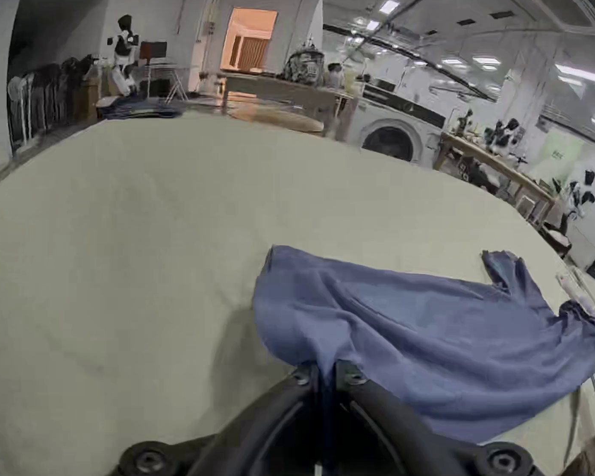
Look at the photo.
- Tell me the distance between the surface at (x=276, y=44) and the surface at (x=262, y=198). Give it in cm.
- About 644.5 cm.
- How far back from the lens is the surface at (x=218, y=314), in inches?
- That's 9.7 in.
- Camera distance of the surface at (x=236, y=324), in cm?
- That's 24.2 cm.
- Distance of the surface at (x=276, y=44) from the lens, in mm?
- 4809 mm or so.
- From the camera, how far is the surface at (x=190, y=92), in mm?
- Depth: 4840 mm.
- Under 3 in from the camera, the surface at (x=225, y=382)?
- no
